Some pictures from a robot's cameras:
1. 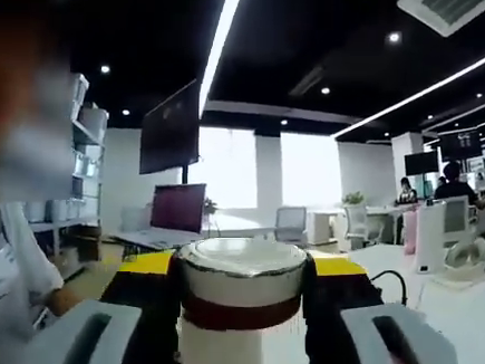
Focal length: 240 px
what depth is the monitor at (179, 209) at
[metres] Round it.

1.1 meters

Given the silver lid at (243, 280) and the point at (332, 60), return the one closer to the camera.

The silver lid at (243, 280)

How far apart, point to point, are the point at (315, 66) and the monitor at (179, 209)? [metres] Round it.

3.1 meters

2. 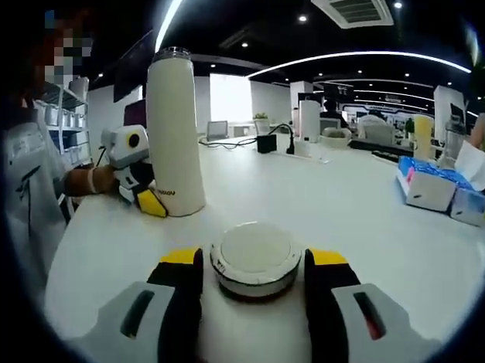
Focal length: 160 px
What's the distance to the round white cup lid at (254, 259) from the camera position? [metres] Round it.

0.1 meters

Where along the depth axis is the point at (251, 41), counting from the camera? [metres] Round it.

2.8 meters

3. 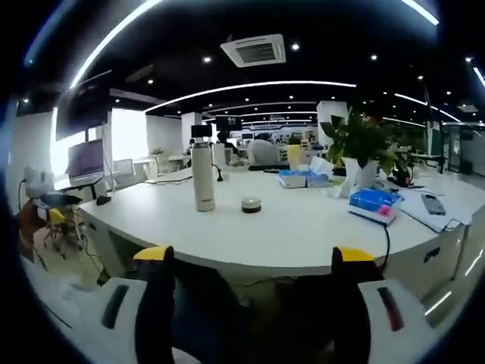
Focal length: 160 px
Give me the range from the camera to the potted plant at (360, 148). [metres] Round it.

0.5 meters

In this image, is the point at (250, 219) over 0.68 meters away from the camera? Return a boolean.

False

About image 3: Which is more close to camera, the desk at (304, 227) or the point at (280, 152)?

The desk at (304, 227)

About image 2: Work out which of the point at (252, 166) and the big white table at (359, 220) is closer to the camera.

The big white table at (359, 220)

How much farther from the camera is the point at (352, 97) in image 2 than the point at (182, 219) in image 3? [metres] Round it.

1.7 meters

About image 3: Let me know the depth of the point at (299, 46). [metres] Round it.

2.2 meters

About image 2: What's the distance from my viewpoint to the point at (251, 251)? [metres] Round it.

0.1 meters

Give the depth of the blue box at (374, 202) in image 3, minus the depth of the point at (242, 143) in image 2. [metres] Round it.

-0.5 meters

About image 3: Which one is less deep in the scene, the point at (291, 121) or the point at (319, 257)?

The point at (319, 257)

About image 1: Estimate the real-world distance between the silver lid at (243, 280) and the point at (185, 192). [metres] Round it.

1.0 meters

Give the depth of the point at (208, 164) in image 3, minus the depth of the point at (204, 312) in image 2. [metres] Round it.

0.4 meters

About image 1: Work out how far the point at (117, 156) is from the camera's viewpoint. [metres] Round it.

4.3 meters

